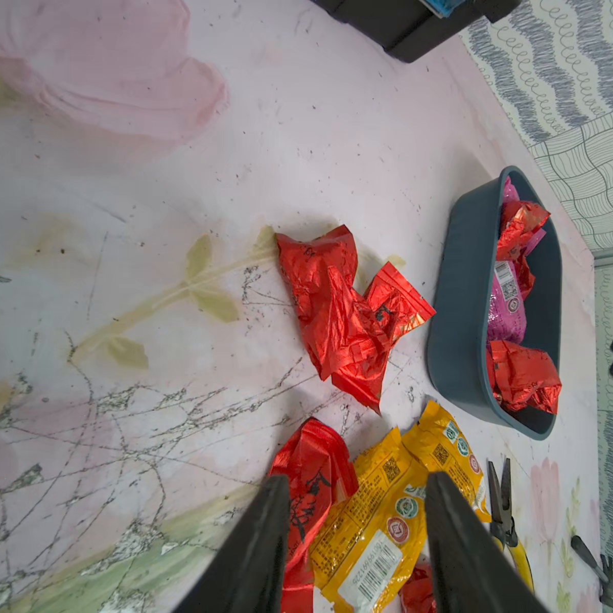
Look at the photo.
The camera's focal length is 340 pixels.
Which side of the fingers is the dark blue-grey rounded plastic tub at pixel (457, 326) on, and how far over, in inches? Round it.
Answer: Something like 3 in to the right.
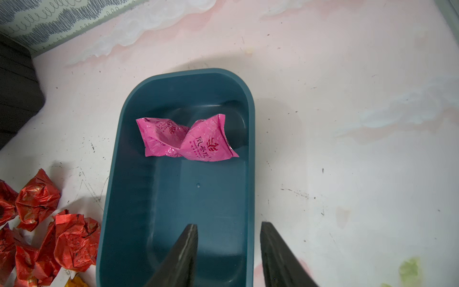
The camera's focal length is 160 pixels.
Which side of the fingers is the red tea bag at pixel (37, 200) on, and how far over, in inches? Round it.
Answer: Something like 13 in to the left.
